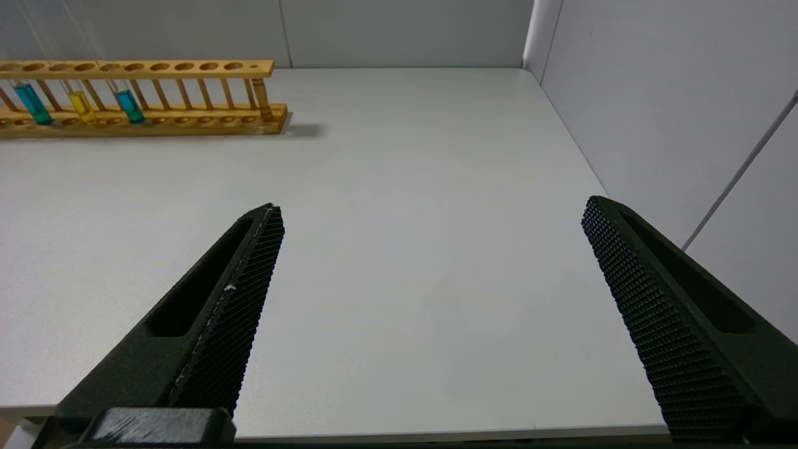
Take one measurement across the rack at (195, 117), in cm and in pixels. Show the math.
True span: about 9.4 cm
Opposite edges: (143, 61), (144, 135)
Apparent span = sqrt((144 - 143)^2 + (135 - 61)^2) = 74 px
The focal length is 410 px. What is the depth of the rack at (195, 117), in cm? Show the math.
Depth = focal length * true span / apparent span = 410 * 9.4 / 74 = 52.1 cm
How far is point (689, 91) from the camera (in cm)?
37.4
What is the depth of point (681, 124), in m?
0.381
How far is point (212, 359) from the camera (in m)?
0.072
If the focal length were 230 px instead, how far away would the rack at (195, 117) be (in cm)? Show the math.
Depth = focal length * true span / apparent span = 230 * 9.4 / 74 = 29.2 cm
